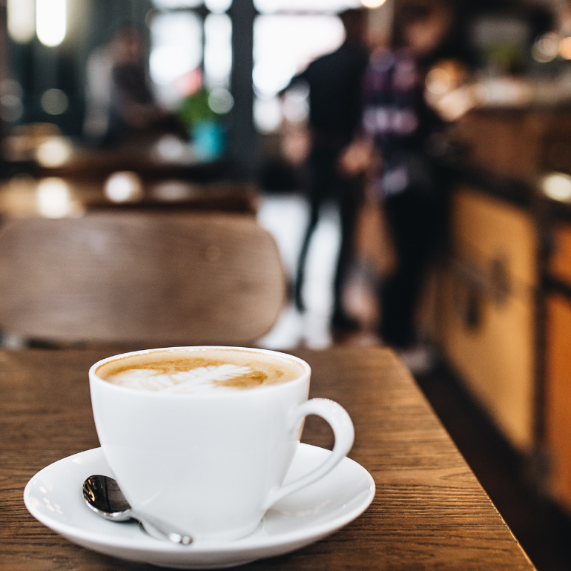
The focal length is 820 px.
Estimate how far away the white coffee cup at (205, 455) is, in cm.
42.9
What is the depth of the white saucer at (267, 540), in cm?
44.8
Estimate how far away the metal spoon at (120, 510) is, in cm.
45.7
